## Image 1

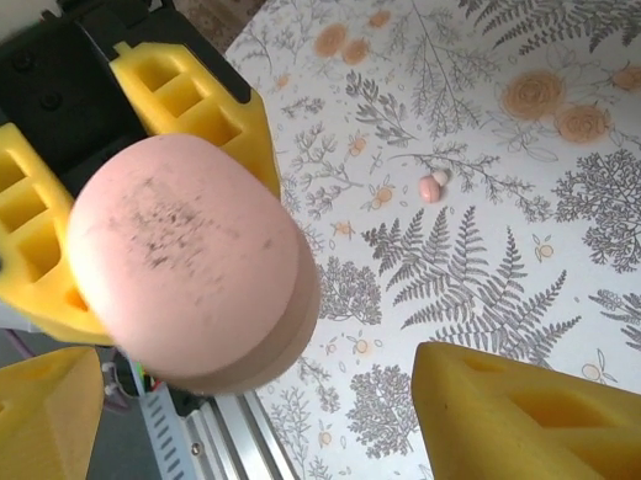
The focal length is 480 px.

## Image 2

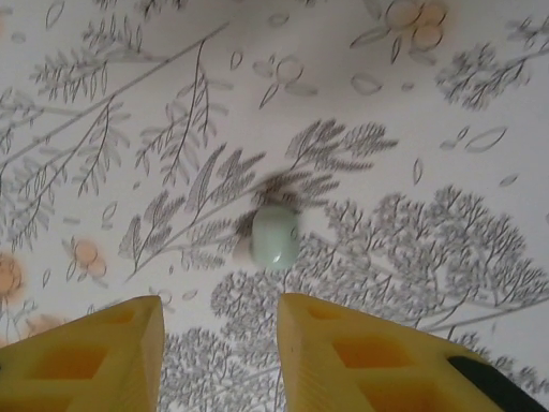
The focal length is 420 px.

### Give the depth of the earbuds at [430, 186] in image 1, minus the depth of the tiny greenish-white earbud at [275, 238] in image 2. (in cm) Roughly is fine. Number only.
23

